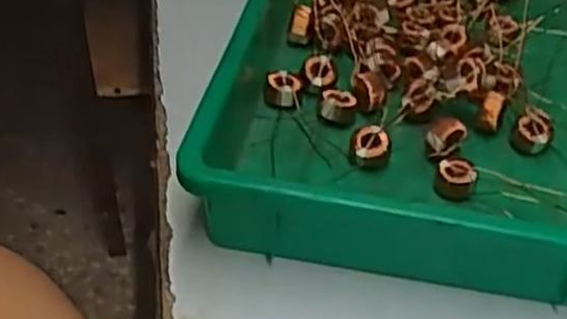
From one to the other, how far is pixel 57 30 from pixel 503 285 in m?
1.311

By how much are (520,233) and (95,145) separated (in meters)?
1.315

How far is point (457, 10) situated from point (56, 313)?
356 millimetres

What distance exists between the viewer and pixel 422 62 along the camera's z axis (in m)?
0.487

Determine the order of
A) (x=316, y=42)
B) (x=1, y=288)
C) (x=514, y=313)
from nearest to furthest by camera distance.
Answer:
(x=1, y=288) → (x=514, y=313) → (x=316, y=42)

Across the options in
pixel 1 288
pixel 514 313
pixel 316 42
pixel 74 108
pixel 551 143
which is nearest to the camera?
pixel 1 288

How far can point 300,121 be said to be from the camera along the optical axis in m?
0.453

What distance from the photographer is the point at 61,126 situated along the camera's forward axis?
1735 millimetres

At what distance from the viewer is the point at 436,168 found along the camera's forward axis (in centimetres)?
42.5

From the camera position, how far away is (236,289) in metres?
0.370

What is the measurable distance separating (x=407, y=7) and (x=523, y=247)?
25.5cm

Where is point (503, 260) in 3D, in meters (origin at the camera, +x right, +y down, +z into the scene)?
(0.105, 0.048, 0.344)

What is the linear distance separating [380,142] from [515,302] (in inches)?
4.71

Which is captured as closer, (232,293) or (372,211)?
(372,211)

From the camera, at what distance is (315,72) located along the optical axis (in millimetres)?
482

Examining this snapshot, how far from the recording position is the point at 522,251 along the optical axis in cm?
33.3

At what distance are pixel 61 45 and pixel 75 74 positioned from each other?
6.9cm

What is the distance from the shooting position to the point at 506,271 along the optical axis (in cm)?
35.2

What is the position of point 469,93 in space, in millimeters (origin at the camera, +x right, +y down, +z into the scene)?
(114, -40, 448)

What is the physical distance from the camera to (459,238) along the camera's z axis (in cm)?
33.5

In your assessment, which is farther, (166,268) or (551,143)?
(551,143)

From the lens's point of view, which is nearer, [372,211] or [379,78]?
[372,211]

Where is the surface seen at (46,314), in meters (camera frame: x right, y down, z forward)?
(-0.098, 0.064, 0.310)
